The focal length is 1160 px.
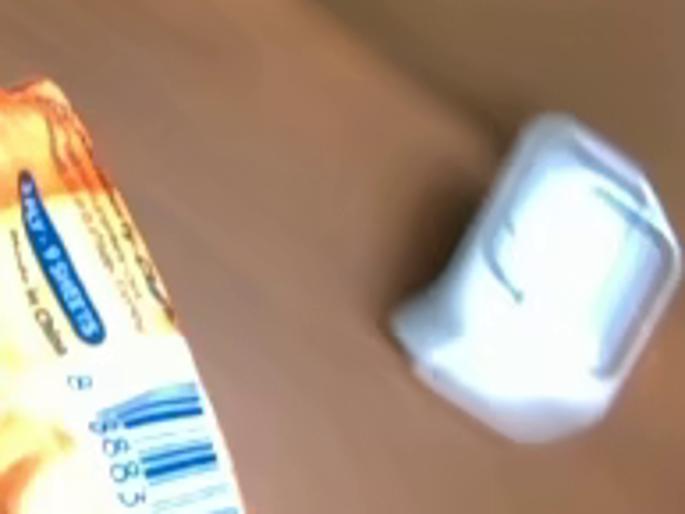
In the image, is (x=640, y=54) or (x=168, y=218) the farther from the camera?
(x=640, y=54)

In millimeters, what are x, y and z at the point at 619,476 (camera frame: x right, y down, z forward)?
(153, 126, 708)

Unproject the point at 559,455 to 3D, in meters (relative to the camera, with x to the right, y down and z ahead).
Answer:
(0.117, 0.111, 0.686)

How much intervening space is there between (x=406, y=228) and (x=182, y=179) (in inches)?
5.48

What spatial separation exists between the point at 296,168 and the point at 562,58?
15.4 centimetres

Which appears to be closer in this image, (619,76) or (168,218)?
(168,218)

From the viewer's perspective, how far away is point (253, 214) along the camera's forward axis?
609mm

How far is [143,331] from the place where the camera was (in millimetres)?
86

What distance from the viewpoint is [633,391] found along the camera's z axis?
73.1cm

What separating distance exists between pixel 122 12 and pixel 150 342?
1.751 feet

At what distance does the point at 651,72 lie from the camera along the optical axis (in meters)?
0.640

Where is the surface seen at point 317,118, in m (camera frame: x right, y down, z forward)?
(-0.016, -0.077, 0.649)

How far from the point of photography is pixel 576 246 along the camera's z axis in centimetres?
62.1

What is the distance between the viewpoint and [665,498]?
0.724m

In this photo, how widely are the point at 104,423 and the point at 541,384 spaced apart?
1.836 feet

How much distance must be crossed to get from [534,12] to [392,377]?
0.677 feet

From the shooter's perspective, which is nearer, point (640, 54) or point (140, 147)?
point (140, 147)

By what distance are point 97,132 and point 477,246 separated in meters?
0.197

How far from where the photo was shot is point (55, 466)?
0.255 ft

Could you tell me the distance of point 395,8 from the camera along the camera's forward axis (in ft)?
2.204

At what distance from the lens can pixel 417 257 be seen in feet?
2.179
